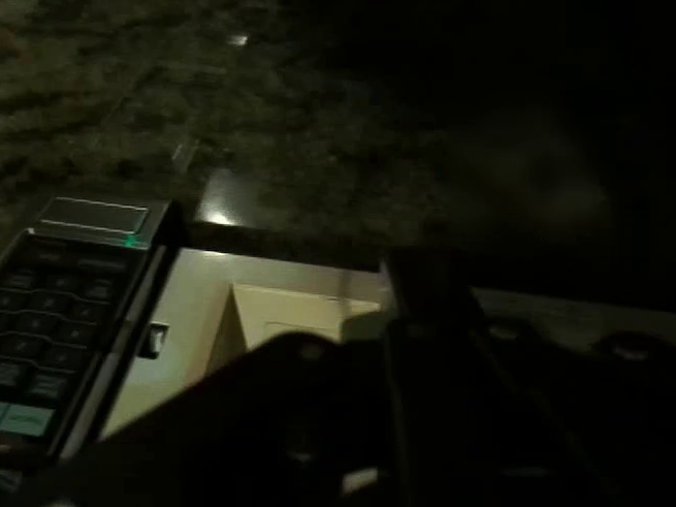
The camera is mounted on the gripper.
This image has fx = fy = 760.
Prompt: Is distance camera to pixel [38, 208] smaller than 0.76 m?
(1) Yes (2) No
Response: (1) Yes

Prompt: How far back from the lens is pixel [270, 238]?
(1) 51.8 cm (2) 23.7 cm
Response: (1) 51.8 cm

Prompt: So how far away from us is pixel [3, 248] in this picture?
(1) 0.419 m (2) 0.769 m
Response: (1) 0.419 m

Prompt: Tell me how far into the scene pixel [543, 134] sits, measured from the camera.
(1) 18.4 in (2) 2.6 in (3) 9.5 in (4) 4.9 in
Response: (1) 18.4 in

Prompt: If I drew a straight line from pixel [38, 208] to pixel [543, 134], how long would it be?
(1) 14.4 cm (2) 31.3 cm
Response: (2) 31.3 cm

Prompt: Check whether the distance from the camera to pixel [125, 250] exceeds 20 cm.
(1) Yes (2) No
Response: (1) Yes

